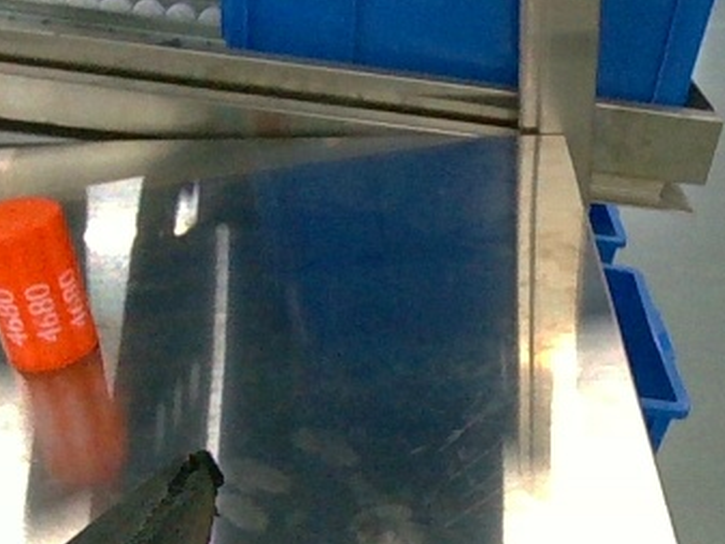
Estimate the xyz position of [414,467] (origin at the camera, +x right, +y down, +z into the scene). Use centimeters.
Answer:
(2.4, 9.2, 40.2)

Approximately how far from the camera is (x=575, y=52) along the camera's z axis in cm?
71.3

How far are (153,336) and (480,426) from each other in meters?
0.20

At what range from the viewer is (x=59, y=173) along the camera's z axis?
0.75 meters

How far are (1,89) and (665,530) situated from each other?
0.69m

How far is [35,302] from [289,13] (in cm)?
46.0

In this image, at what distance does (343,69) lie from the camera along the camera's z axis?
802mm

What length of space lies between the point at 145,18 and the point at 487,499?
781 mm

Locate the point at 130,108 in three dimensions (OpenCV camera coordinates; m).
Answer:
(-0.203, -0.145, 0.802)

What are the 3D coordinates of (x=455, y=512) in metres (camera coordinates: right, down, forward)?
(0.041, 0.106, 0.374)

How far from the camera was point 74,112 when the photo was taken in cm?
80.8

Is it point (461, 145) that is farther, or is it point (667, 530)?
point (461, 145)

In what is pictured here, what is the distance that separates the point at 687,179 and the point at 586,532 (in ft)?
1.80

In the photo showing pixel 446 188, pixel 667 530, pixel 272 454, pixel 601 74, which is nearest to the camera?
pixel 667 530

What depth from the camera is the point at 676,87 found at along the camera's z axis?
0.81 m

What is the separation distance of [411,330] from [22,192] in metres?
0.38

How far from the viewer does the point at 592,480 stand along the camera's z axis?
1.262ft

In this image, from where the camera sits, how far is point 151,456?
0.42 metres

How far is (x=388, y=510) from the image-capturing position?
14.93 inches

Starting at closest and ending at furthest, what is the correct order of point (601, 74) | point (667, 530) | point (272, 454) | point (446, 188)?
point (667, 530) → point (272, 454) → point (446, 188) → point (601, 74)

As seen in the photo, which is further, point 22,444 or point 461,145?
point 461,145

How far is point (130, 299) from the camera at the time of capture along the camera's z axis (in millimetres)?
555
